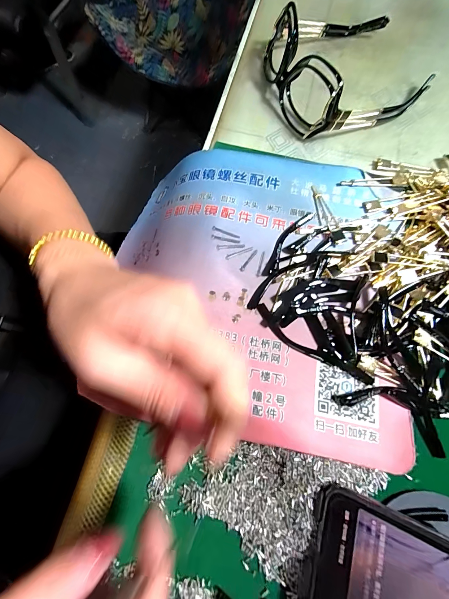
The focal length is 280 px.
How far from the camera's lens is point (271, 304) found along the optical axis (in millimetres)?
248

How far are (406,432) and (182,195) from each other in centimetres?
26.9

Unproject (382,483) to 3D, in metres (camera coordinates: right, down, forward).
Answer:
(0.111, 0.127, 0.225)

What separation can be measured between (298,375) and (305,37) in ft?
1.286

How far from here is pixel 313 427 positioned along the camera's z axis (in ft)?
0.745

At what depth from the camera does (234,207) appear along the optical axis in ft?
0.852

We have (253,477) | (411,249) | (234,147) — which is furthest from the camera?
(234,147)

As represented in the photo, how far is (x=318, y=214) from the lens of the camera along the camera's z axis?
0.863 feet

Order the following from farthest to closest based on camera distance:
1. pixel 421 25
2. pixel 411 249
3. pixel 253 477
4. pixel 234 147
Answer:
pixel 421 25
pixel 234 147
pixel 411 249
pixel 253 477

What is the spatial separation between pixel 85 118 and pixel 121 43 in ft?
1.565

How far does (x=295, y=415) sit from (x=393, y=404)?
3.01 inches

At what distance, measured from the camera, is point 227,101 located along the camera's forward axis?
0.297 metres

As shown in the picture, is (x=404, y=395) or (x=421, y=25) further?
(x=421, y=25)

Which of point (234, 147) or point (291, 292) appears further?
point (234, 147)

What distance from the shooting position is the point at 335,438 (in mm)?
227

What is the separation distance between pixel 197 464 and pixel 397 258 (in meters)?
0.231

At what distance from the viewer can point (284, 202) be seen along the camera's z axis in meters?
0.263

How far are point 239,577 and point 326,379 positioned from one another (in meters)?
0.142

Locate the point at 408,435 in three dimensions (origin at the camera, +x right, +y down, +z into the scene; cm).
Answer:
(13.4, 9.6, 22.9)

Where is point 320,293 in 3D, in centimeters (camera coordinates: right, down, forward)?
(8.1, -0.9, 24.5)

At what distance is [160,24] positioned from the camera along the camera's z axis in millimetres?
854

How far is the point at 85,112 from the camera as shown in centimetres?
113.7

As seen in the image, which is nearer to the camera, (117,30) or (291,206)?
(291,206)
